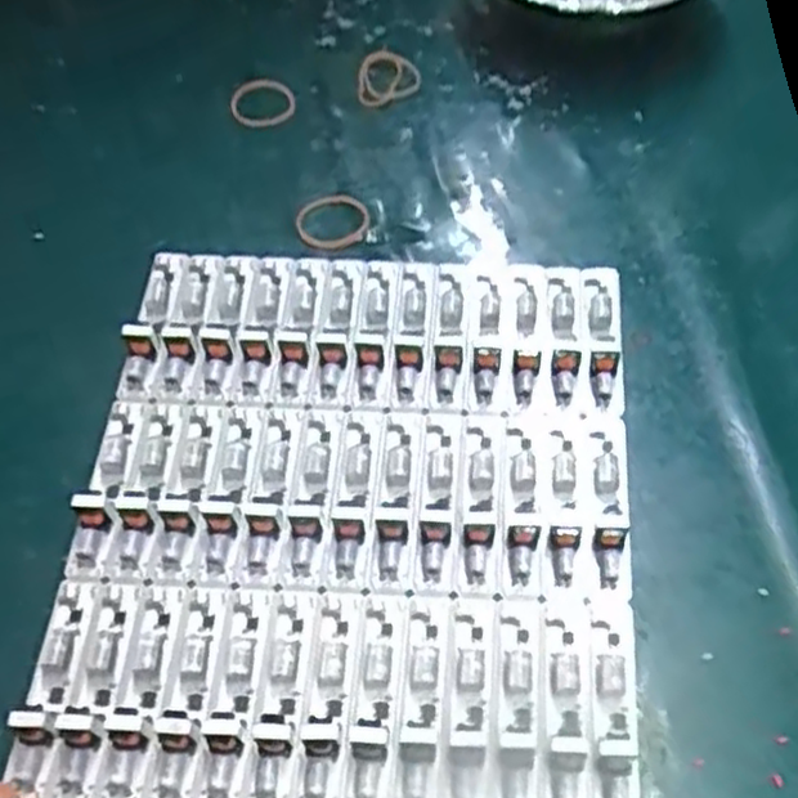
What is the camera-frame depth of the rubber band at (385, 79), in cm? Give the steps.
Edges: (357, 79), (421, 79)
True size across the view ~ 3.1 cm
Size in pixels = 421 - 357 = 64 px
Focal length ~ 880 px
Depth = focal length * true size / size in pixels = 880 * 3.1 / 64 = 42.6 cm
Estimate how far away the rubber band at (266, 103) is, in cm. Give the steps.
Edges: (229, 104), (296, 104)
True size across the view ~ 3.2 cm
Size in pixels = 296 - 229 = 67 px
Depth = focal length * true size / size in pixels = 880 * 3.2 / 67 = 42.0 cm
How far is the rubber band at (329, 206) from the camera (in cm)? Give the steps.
Edges: (294, 223), (371, 223)
True size across the view ~ 3.3 cm
Size in pixels = 371 - 294 = 77 px
Depth = focal length * true size / size in pixels = 880 * 3.3 / 77 = 37.7 cm
